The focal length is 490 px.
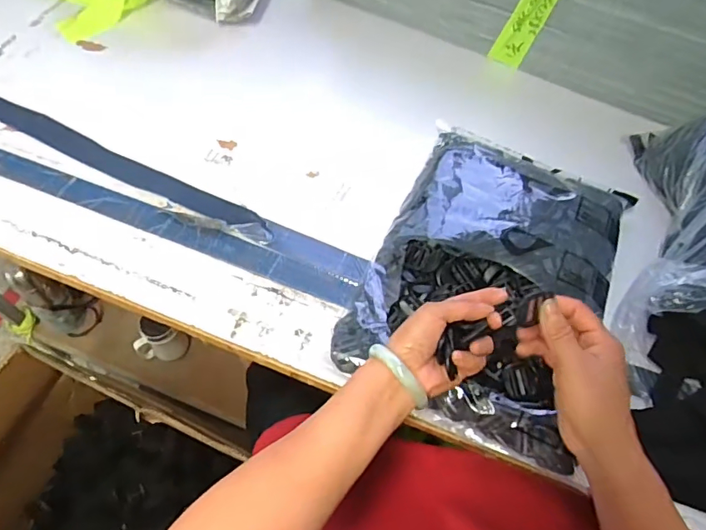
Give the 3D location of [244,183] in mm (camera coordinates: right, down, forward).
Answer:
(-146, -109, 654)

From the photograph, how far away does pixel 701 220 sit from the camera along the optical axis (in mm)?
578

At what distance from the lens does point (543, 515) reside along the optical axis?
54.1cm

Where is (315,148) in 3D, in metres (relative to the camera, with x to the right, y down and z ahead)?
(-0.055, -0.169, 0.707)

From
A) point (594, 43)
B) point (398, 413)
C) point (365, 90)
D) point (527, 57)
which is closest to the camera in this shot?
point (398, 413)

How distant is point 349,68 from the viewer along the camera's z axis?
2.829 feet

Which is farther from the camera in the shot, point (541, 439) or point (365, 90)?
point (365, 90)

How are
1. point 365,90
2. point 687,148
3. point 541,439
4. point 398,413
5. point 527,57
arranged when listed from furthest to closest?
point 365,90 > point 527,57 > point 687,148 > point 541,439 > point 398,413

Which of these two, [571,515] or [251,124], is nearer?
[571,515]

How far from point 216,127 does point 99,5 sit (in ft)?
1.12

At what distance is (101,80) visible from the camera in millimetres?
774

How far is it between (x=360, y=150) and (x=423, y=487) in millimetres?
484

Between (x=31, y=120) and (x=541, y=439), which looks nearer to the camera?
(x=541, y=439)

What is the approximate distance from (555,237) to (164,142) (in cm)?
53.6

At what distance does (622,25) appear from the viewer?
669mm

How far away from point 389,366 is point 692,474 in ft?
1.14

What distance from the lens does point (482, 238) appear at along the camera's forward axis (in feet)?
1.87

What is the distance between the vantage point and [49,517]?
1000 millimetres

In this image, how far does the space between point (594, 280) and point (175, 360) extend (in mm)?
867

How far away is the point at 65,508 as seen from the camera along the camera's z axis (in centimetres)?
96.5

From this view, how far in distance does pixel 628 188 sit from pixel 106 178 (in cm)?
73.7

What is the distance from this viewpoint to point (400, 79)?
2.843 feet

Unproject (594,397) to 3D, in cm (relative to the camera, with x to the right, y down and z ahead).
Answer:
(18.4, 10.1, 37.2)
